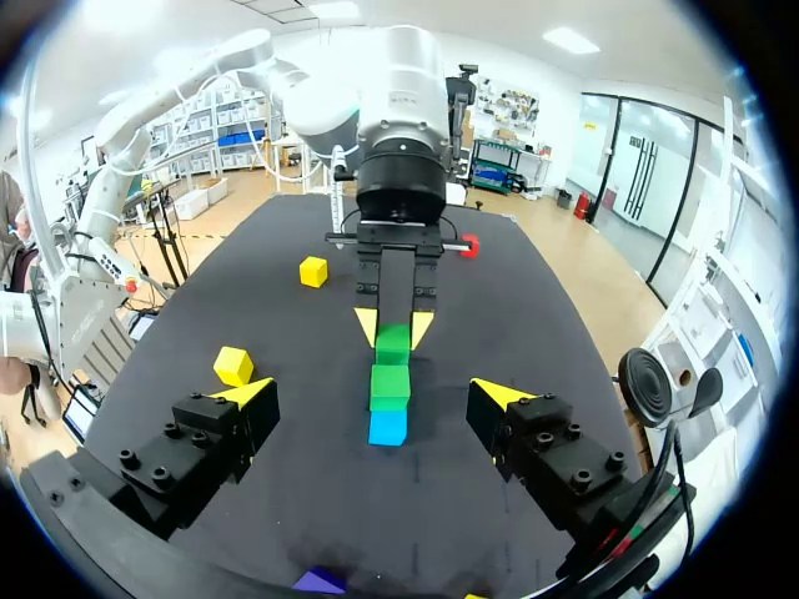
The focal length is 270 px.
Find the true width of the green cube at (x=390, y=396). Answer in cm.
3
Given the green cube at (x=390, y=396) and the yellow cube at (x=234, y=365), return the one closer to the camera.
green cube
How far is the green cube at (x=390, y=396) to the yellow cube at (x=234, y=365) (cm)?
16
